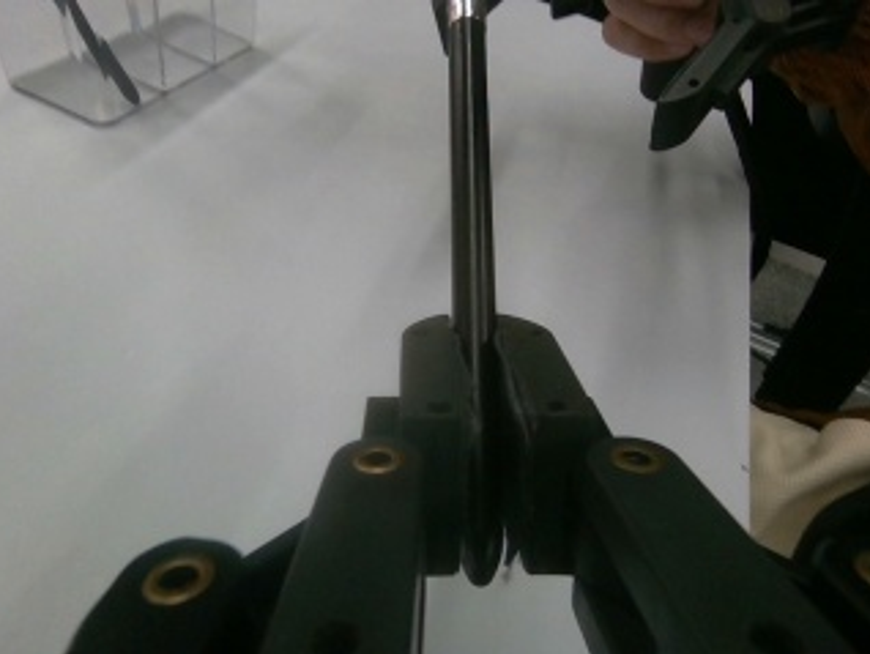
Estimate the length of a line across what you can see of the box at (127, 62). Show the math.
Actual size ≈ 10.9 cm
Endpoints: (1, 62), (228, 62)
Size in pixels = 228 - 1 = 227 px
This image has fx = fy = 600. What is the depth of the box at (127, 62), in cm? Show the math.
Depth = focal length · actual size / size in pixels = 600 · 10.9 / 227 = 28.8 cm
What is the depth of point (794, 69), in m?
0.291
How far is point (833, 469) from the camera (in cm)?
28.3
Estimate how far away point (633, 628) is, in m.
0.064
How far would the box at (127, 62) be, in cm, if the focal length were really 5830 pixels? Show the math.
Depth = focal length · actual size / size in pixels = 5830 · 10.9 / 227 = 279.9 cm
